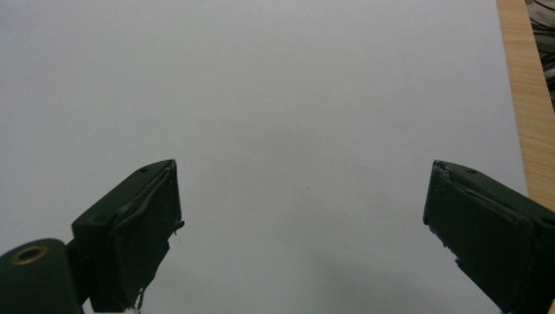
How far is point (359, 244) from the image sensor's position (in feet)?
0.492

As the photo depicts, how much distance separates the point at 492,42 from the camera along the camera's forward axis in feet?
0.797

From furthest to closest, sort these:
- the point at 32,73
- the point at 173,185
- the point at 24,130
the point at 32,73 > the point at 24,130 > the point at 173,185

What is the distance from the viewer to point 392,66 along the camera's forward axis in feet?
0.753

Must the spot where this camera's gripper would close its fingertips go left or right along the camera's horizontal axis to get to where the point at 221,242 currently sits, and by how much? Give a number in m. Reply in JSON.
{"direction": "left", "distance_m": 0.039}

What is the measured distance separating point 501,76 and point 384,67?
89 millimetres

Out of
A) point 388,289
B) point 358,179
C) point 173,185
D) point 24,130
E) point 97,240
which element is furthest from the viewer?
point 24,130

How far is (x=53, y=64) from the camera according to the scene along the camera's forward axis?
25.2cm

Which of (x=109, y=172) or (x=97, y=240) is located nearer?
(x=97, y=240)

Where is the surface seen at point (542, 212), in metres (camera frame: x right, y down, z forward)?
(0.060, 0.013, 0.064)

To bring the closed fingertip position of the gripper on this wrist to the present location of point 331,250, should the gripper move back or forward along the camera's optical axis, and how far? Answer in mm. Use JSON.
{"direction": "forward", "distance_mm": 36}

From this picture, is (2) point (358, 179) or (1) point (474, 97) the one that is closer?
(2) point (358, 179)

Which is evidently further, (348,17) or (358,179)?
(348,17)

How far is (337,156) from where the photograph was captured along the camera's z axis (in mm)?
182

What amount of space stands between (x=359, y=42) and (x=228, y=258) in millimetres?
208

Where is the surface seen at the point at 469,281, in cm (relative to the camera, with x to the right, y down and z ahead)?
(9.3, 6.1, 13.7)

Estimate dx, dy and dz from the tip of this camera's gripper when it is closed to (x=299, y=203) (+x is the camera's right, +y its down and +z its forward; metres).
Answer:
(0.004, 0.020, 0.052)

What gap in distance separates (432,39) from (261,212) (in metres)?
0.215

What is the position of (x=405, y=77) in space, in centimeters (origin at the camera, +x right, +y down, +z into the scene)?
(10.0, -6.2, 22.1)

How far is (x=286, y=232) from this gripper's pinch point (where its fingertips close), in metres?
0.055

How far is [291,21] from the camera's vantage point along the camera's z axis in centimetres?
27.2

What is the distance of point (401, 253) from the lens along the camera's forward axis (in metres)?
0.146

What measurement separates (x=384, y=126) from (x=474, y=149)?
57 mm

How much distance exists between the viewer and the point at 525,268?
0.061 meters

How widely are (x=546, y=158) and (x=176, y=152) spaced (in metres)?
0.254

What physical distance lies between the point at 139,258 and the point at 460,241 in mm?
86

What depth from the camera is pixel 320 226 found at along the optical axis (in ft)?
0.512
